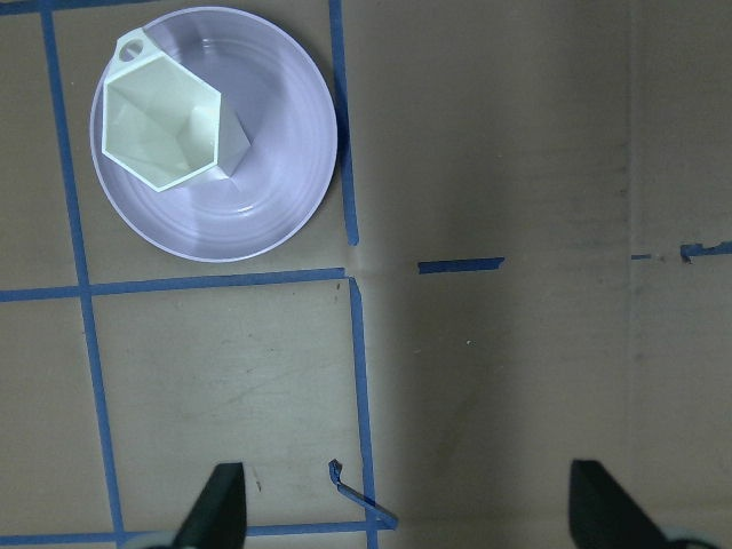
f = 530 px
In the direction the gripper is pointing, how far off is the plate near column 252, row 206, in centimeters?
In the pointing direction, the distance still to close between the jaws and the plate near column 252, row 206 is 30.1 centimeters.

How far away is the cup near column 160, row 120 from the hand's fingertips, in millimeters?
The distance from the fingertips to the cup near column 160, row 120 is 356 millimeters.

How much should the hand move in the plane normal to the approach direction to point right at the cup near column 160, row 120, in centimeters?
The alignment correction needed for the cup near column 160, row 120 in gripper coordinates is 17.5 centimeters to the left and 15.2 centimeters up.

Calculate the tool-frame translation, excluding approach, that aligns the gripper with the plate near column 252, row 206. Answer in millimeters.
The in-plane displacement from the gripper axis to the plate near column 252, row 206 amounts to 112 millimeters to the left and 86 millimeters up.

